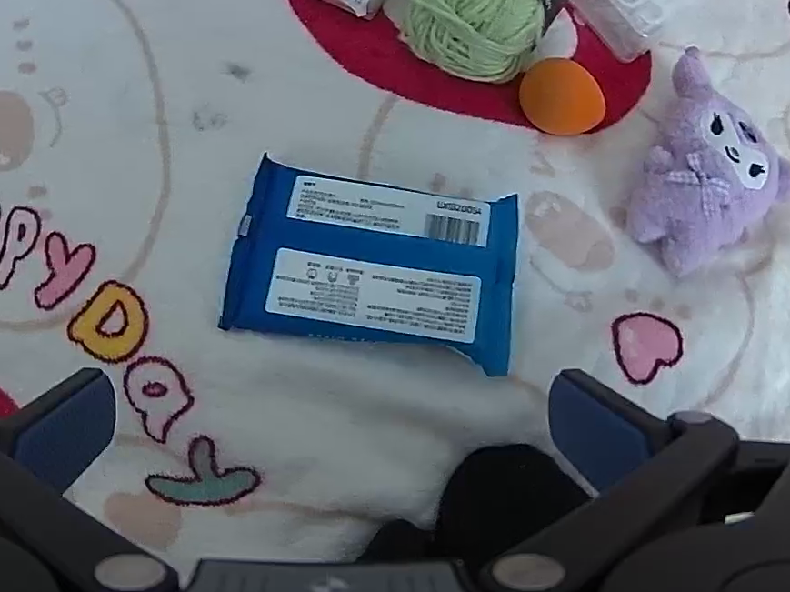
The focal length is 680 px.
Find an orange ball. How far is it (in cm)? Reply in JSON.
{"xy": [563, 101], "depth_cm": 32.4}
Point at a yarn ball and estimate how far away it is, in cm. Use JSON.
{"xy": [472, 19], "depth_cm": 30.2}
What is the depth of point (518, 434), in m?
0.284
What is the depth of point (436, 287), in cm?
28.6
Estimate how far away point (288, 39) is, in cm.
35.5
